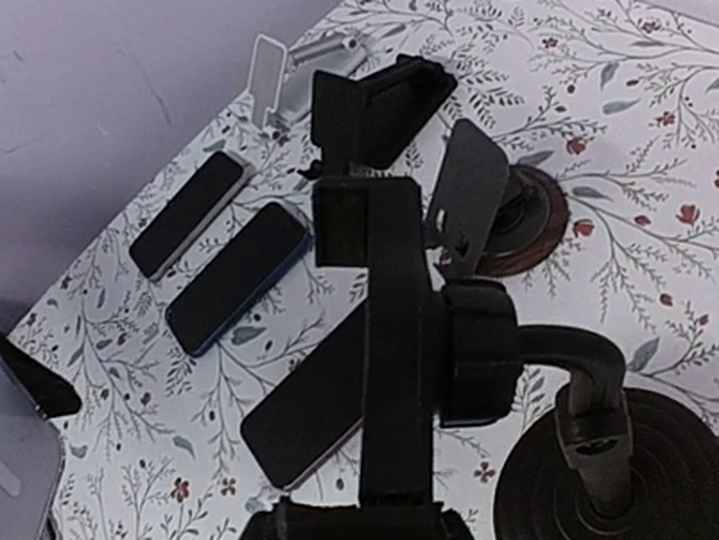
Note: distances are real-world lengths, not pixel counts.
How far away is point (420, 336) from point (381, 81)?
0.428 metres

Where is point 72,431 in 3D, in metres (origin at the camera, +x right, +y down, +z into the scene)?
(-0.269, 0.156, 0.522)

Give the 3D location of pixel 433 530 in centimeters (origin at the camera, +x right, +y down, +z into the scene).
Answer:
(1.1, 3.8, 8.3)

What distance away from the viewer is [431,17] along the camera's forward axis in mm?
599

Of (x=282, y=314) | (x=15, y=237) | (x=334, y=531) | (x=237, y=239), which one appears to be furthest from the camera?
(x=15, y=237)

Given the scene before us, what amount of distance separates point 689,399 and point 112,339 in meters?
0.495

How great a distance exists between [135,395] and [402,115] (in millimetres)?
343

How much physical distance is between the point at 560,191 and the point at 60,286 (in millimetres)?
550

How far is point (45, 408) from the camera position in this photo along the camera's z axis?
0.219 meters

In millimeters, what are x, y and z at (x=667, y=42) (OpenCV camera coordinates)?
(260, -186, 442)

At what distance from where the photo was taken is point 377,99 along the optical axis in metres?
0.543

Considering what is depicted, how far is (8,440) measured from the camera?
196mm

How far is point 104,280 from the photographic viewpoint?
61.7cm

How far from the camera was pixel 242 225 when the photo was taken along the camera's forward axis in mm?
556

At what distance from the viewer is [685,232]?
0.362m

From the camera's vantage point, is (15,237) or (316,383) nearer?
(316,383)

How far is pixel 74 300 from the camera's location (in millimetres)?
624

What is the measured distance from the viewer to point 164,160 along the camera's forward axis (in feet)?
2.447

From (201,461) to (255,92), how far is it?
14.46 inches

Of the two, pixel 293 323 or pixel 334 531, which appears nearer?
pixel 334 531

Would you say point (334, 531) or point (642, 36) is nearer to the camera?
point (334, 531)

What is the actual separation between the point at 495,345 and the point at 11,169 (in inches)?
27.06

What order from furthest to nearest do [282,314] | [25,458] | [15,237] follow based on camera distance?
1. [15,237]
2. [282,314]
3. [25,458]
